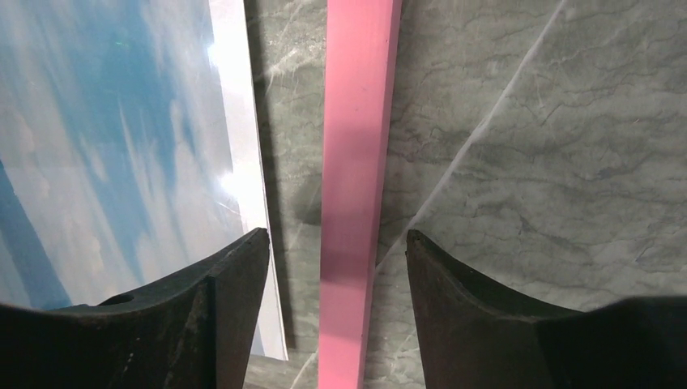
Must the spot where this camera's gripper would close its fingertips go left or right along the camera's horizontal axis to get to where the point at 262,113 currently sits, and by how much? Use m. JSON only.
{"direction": "left", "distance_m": 0.031}

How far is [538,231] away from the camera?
5.40 inches

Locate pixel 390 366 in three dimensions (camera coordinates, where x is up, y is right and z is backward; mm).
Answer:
(-91, 21, -184)

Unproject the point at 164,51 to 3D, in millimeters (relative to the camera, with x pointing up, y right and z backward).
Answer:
(59, -77, -144)

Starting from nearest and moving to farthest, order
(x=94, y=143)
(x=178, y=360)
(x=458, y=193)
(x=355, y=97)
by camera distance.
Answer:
1. (x=178, y=360)
2. (x=355, y=97)
3. (x=458, y=193)
4. (x=94, y=143)

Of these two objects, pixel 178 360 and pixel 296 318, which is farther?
pixel 296 318

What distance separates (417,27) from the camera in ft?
0.397

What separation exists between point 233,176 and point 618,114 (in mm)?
149

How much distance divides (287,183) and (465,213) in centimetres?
7.7

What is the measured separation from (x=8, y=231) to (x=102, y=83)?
136 millimetres

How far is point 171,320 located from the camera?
69mm

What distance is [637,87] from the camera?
112 mm

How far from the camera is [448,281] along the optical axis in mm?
88

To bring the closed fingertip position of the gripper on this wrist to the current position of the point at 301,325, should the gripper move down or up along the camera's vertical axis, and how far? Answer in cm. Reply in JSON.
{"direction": "down", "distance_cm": 5.2}

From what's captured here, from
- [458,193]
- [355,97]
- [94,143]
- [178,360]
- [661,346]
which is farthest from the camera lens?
[94,143]

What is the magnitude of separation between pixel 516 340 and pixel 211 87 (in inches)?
5.55

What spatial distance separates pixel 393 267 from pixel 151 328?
0.369 ft

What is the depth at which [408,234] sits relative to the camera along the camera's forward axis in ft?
0.461

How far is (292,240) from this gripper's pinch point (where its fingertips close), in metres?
0.028

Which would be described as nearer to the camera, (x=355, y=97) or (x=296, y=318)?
(x=355, y=97)

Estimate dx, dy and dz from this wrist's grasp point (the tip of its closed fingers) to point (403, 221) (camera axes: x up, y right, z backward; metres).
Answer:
(0.006, 0.029, -0.001)

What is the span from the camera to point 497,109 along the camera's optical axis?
0.125 meters

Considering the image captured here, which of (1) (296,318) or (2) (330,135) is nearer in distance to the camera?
(2) (330,135)

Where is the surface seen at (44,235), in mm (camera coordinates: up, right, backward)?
(-25, -183, -208)

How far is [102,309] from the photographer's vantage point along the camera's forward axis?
64 mm

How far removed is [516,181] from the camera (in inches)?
5.21

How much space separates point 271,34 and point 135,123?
0.263 feet
